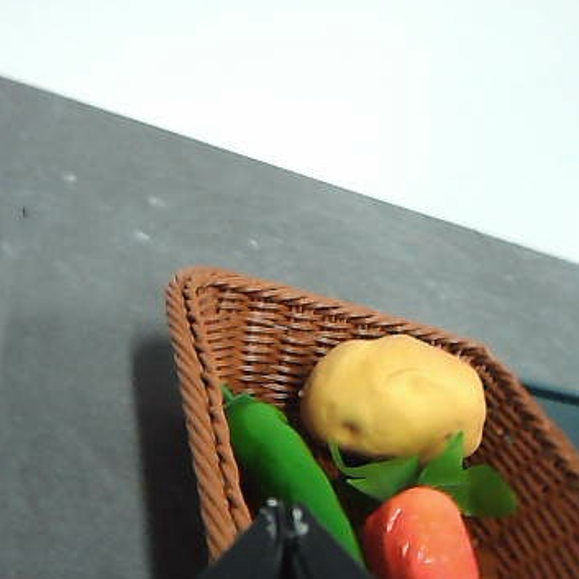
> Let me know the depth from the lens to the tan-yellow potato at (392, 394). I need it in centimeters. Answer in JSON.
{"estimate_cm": 34.1}
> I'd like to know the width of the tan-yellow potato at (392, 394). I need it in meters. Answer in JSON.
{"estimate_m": 0.060}
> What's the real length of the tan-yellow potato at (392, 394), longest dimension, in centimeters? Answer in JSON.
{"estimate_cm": 8.9}
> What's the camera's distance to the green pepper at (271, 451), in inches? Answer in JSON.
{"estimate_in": 11.8}
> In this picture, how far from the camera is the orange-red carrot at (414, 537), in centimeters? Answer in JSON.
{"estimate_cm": 28.1}
